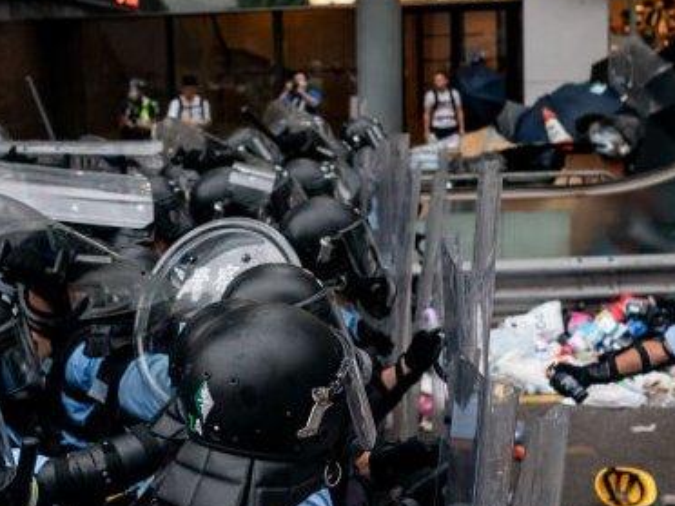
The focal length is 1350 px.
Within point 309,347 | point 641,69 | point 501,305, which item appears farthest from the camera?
point 641,69

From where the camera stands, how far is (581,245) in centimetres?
1105

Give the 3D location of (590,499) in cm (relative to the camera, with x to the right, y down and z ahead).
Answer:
(128, 126, 692)

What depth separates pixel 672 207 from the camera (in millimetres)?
11132

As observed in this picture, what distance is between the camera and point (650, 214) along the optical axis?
11.1 metres

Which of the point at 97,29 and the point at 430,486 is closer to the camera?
the point at 430,486

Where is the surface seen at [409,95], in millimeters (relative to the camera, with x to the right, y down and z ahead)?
(1301, -2899, 25299)

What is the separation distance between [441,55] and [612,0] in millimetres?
3282

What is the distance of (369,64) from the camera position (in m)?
17.2

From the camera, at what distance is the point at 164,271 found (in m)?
4.24

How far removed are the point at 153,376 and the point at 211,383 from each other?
4.75 feet

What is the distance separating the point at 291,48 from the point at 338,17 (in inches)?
40.8

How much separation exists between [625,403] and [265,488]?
6365 mm

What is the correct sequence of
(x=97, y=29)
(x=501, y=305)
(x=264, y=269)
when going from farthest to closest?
1. (x=97, y=29)
2. (x=501, y=305)
3. (x=264, y=269)

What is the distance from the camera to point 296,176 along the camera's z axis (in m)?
7.63

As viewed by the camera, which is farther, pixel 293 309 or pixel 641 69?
pixel 641 69

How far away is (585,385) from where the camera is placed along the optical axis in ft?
16.9

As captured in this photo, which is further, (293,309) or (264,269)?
(264,269)

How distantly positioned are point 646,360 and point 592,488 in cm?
202

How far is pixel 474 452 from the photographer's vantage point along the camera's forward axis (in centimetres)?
303

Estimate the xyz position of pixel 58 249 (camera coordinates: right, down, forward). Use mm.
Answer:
(-970, -13, 4658)

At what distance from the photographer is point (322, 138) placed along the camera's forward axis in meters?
10.1

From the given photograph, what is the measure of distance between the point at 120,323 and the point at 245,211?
2.06 m
